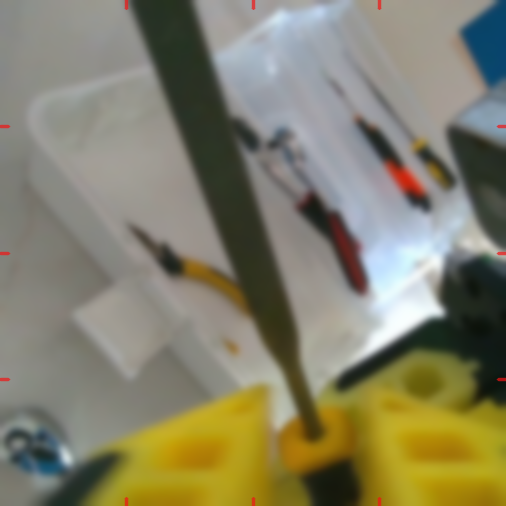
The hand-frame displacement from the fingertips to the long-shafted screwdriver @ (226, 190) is 0.5 inches left, 2.2 inches up and 0.6 inches back.
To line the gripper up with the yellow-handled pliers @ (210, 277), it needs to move 3.2 inches left.
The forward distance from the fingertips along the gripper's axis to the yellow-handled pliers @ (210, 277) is 8.6 inches.
